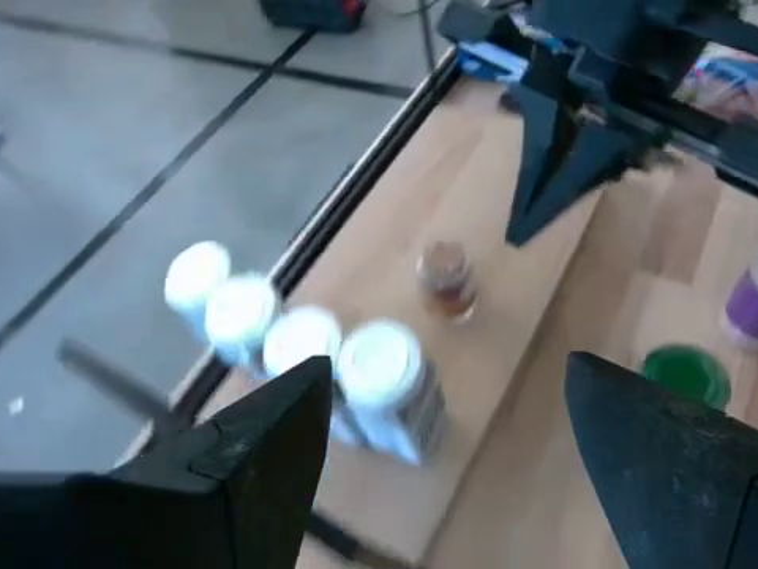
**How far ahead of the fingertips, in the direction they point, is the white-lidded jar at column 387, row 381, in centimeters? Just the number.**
12.7

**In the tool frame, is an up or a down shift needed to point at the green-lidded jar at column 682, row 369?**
down

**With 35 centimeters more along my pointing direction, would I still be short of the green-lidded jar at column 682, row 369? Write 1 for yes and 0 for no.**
0

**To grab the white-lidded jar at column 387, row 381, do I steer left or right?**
left

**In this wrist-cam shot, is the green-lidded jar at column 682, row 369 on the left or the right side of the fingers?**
right

